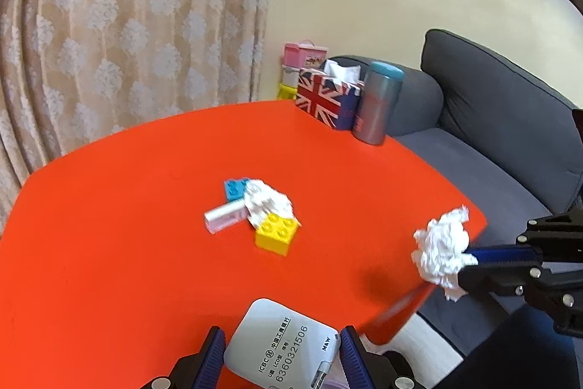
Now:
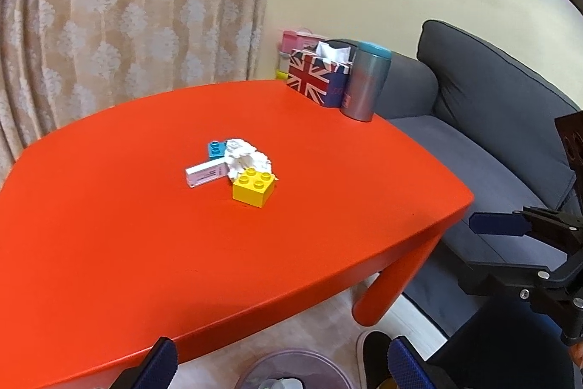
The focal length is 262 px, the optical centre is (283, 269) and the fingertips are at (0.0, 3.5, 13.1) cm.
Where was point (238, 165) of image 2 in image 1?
[260, 211]
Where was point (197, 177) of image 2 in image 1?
[217, 222]
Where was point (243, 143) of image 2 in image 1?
[263, 186]
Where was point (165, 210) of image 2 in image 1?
[188, 260]
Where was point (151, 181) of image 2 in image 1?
[169, 224]
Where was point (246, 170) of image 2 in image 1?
[268, 216]
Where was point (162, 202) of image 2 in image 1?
[184, 250]
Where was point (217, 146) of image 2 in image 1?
[234, 186]
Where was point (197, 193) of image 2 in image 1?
[218, 239]
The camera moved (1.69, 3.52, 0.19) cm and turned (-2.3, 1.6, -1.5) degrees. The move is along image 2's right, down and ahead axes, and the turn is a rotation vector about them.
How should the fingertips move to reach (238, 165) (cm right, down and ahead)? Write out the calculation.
In image 1: (260, 211)
Lens distortion: too large to triangulate
Depth by eye ~ 24.8 cm
Right of the camera ~ -4.5 cm
Down from the camera ~ -10.5 cm
From the fingertips = (right, down, depth) - fingertips = (-4.5, -10.5, 24.8) - (0.0, 3.5, 13.1) = (-4.5, -14.0, 11.7) cm
Between the fingers? no
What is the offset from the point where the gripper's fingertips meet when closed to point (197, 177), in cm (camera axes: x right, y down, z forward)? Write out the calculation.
In image 1: (217, 222)
Lens distortion: too large to triangulate
Depth by eye ~ 24.4 cm
Right of the camera ~ -8.6 cm
Down from the camera ~ -9.3 cm
From the fingertips = (right, down, depth) - fingertips = (-8.6, -9.3, 24.4) - (0.0, 3.5, 13.1) = (-8.6, -12.8, 11.3) cm
Between the fingers? no
